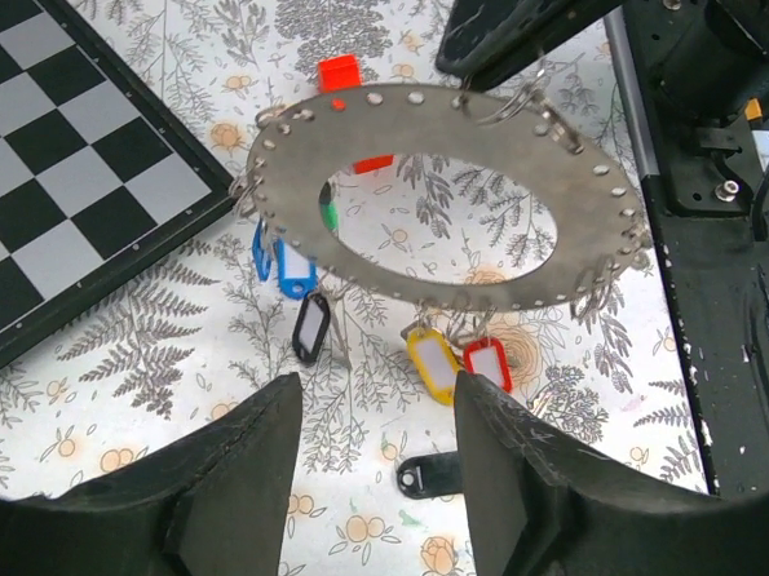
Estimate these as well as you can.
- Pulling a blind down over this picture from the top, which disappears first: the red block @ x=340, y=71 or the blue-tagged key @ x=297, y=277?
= the red block
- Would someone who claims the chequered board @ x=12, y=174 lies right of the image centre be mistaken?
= yes
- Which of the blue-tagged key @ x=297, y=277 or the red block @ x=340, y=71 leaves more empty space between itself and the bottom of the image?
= the red block
